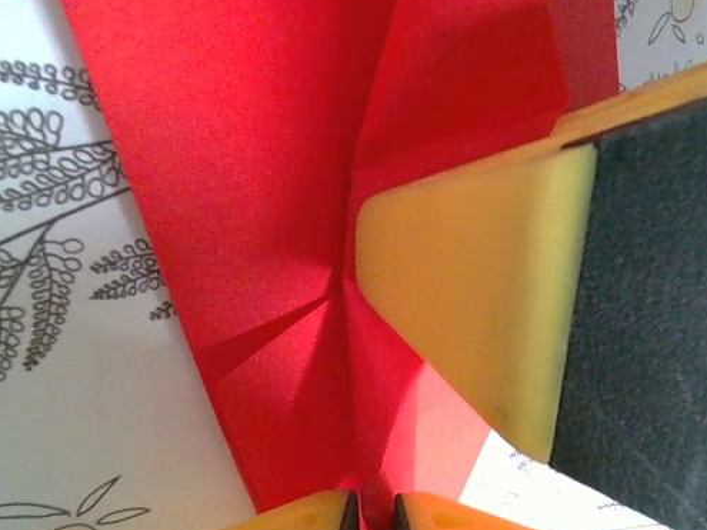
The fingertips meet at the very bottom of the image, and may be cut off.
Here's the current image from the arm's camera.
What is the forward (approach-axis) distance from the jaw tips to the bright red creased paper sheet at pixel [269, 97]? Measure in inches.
0.5 inches.

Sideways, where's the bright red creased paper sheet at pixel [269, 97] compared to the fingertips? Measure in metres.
Left 0.016 metres.

